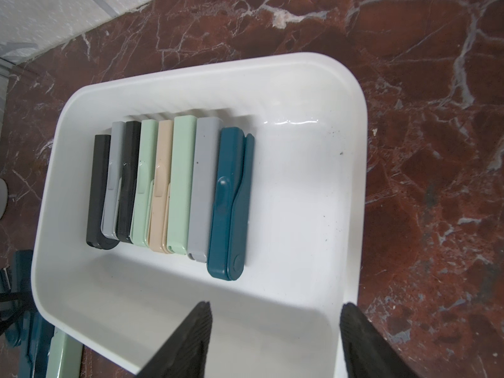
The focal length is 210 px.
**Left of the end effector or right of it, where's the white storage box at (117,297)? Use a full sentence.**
Measured against the claw, the white storage box lies left.

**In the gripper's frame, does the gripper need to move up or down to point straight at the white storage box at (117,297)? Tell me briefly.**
The gripper should go down.

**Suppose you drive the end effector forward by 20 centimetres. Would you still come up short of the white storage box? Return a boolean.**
False

